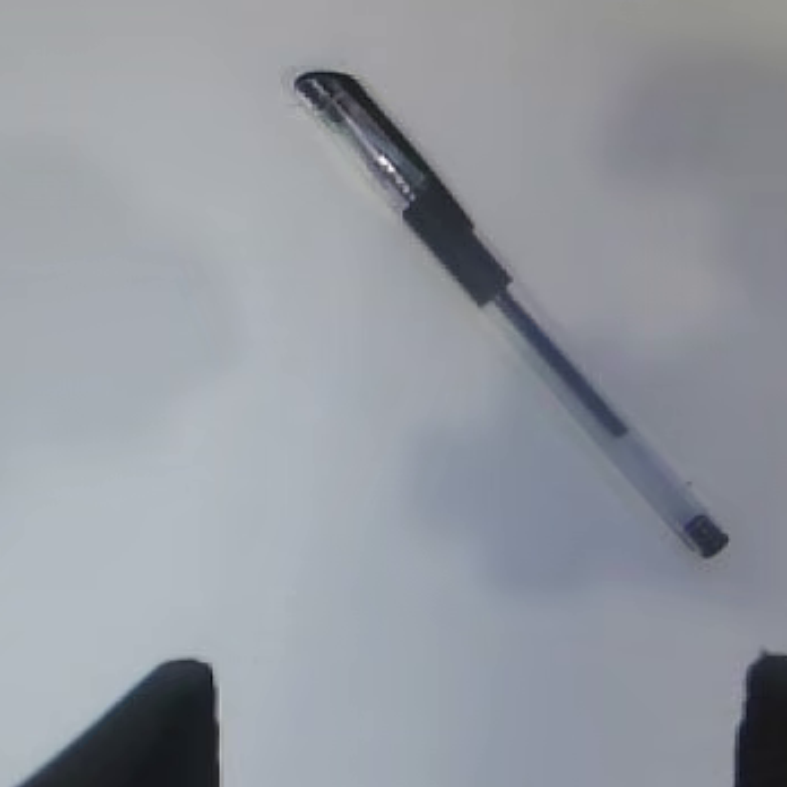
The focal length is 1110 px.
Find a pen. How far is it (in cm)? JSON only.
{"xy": [335, 96], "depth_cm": 26.1}
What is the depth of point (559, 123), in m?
0.276
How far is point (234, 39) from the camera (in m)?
0.263
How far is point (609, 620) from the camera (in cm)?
27.1
